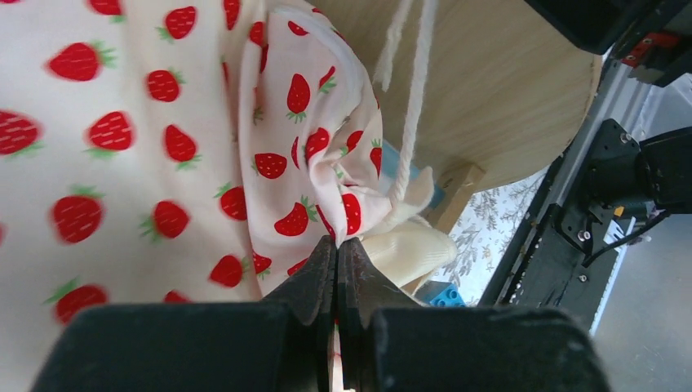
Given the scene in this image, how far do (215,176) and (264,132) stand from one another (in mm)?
34

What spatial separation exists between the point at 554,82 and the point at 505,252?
0.926 feet

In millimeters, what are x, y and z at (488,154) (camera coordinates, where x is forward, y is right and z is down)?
(253, 102, -33)

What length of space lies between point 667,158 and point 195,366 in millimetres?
496

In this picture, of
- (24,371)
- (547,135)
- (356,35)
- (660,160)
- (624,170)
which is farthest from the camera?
(624,170)

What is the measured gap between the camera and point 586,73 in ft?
0.560

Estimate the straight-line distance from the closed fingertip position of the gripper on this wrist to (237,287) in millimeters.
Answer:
69

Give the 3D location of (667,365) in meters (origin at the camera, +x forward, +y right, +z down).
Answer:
(0.467, 0.429, 0.222)

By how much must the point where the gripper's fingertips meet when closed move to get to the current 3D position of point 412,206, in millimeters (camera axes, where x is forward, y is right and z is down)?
(23, 34, -16)

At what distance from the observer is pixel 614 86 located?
524 mm

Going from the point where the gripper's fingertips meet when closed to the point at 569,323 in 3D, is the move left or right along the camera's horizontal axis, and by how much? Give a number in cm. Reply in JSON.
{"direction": "right", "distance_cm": 2.3}

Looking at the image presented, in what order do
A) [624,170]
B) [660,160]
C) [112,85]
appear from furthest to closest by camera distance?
1. [624,170]
2. [660,160]
3. [112,85]

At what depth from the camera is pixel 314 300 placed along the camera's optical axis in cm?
7.9

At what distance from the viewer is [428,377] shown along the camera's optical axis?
0.096 ft

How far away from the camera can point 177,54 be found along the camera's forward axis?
0.175 m

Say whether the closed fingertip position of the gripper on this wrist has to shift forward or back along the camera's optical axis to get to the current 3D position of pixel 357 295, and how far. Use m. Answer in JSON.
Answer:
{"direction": "back", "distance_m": 0.067}

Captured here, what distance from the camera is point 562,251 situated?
0.441 meters

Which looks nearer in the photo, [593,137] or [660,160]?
[660,160]

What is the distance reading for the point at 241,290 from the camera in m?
0.183

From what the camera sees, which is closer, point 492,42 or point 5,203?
point 5,203

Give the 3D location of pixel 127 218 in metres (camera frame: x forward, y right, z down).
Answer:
(0.155, -0.098, 0.008)

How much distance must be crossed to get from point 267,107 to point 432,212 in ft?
0.495

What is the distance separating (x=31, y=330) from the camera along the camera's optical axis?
0.452 ft

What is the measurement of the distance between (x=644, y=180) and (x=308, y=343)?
0.503 metres

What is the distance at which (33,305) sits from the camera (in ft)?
0.455

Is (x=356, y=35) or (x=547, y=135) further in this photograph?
(x=356, y=35)

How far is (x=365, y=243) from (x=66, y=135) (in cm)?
13.4
